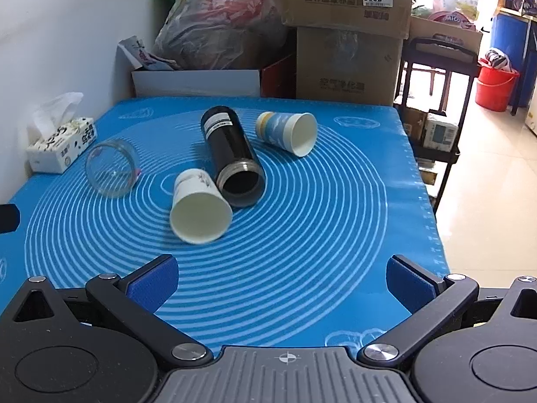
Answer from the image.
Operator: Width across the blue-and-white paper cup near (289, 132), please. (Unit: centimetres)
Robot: About 5.9 centimetres.
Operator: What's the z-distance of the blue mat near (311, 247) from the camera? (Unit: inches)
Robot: The camera is 14.2 inches from the blue mat near (311, 247).
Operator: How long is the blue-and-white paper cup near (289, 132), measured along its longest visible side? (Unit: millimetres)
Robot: My estimate is 100 millimetres.
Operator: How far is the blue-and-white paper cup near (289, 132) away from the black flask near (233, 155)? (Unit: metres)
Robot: About 0.115 metres, straight-line.
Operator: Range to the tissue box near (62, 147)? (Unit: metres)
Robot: 0.475 metres, roughly.
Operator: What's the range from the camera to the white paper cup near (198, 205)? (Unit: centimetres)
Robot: About 34.4 centimetres from the camera.
